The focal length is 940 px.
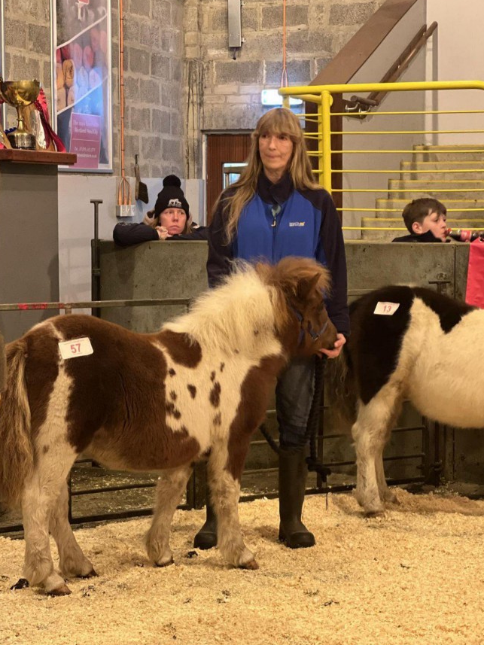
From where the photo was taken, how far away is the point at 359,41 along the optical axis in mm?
8614

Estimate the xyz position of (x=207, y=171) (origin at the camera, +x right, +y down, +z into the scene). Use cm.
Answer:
(-40, -175, 1095)

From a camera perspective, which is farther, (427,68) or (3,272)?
(427,68)

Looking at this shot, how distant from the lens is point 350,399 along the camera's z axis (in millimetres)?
5144

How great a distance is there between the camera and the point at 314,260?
4011mm

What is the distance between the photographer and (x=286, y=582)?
384 cm

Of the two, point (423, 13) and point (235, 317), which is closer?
point (235, 317)

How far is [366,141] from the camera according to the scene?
27.5ft

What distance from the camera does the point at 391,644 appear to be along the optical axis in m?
3.20

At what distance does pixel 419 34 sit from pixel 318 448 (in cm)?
588

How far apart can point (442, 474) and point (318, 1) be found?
21.7 ft

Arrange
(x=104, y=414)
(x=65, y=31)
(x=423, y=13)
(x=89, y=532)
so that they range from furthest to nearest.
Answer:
(x=423, y=13)
(x=65, y=31)
(x=89, y=532)
(x=104, y=414)

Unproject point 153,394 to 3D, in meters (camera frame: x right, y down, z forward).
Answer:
(-0.35, 0.28, 3.68)

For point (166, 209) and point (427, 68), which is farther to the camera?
point (427, 68)

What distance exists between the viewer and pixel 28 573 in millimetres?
3610

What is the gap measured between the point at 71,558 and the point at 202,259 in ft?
9.33

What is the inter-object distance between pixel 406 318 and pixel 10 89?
2.68m

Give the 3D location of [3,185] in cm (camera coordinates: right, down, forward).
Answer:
(-137, -79, 540)

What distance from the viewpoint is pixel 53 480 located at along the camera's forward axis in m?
3.55

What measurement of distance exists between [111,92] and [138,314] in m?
3.50

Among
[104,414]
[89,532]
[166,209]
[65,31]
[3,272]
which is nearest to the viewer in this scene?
[104,414]

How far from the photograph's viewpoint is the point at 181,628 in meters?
3.34

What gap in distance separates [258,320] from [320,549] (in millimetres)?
1171
